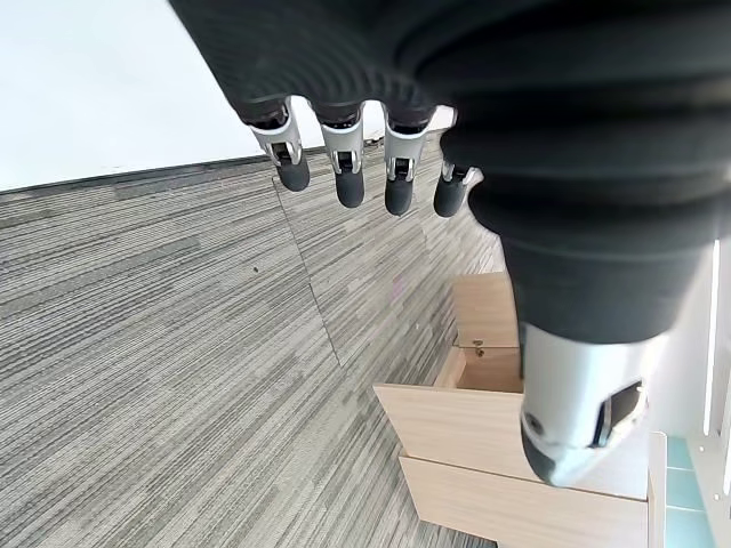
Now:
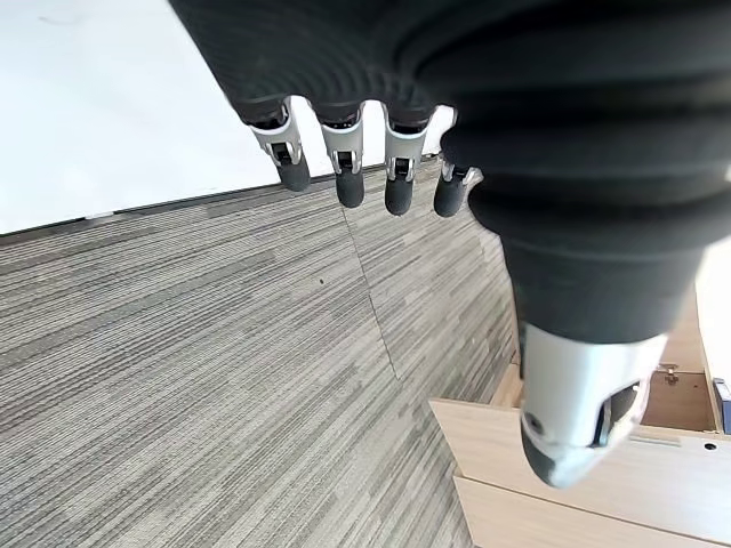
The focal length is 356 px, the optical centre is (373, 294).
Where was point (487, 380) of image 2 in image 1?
[430, 363]
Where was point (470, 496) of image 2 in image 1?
[415, 474]
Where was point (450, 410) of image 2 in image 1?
[395, 394]
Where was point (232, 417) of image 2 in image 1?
[155, 417]
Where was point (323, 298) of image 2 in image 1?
[258, 287]
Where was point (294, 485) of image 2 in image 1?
[230, 482]
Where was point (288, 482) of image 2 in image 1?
[223, 479]
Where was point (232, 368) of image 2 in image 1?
[153, 364]
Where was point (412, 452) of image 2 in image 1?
[357, 438]
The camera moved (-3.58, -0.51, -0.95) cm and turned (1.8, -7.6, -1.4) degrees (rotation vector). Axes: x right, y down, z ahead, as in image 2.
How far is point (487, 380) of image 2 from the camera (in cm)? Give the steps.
Match in image 1: (430, 363)
Lens distortion: small
Corrected for the turn = (430, 363) rotated by (-1.8, 7.6, 1.4) degrees = (478, 379)
Shift in x = 478 - 487 = -9 px, too small to triangulate
Estimated depth: about 159.0 cm
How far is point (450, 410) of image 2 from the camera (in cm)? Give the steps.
Match in image 1: (395, 394)
Lens distortion: small
Corrected for the turn = (395, 394) rotated by (-1.8, 7.6, 1.4) degrees = (441, 409)
Shift in x = 441 - 450 = -9 px, too small to triangulate
Estimated depth: about 112.2 cm
